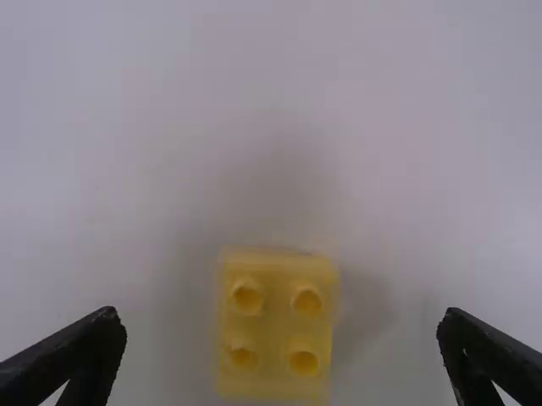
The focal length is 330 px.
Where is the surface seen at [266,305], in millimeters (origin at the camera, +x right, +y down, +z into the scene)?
(-3, 27, 90)

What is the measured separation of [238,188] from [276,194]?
0.042 ft

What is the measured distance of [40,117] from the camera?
0.349 ft

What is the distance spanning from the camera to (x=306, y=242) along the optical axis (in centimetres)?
11.1

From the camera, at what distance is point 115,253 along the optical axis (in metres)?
0.111

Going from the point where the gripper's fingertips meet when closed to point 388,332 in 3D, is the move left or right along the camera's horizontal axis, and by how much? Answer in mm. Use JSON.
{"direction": "right", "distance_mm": 38}

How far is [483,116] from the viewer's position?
0.352 feet

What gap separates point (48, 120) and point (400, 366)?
0.145 metres

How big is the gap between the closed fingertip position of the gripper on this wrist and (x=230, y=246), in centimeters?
3.1

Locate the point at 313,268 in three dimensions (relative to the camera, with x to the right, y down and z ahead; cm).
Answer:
(1.0, 1.7, 9.0)

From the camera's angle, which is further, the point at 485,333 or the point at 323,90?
the point at 323,90

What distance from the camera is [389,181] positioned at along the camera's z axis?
10.9 centimetres

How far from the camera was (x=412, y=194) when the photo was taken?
11.0cm

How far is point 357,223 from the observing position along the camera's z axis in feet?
0.362

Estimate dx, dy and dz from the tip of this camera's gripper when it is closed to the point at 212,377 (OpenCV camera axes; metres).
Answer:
(-0.024, 0.025, 0.020)

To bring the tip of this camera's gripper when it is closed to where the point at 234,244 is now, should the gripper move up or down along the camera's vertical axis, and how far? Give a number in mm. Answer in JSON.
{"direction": "up", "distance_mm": 22}

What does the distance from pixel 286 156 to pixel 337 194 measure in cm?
2.1

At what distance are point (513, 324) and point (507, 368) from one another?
59mm

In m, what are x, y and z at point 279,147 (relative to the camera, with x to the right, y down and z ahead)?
(0.000, -0.019, 0.108)

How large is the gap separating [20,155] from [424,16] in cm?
13.8

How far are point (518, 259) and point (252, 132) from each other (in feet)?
0.328

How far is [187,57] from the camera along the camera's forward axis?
0.105 meters

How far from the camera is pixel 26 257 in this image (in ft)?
0.362

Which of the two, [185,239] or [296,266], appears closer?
[296,266]
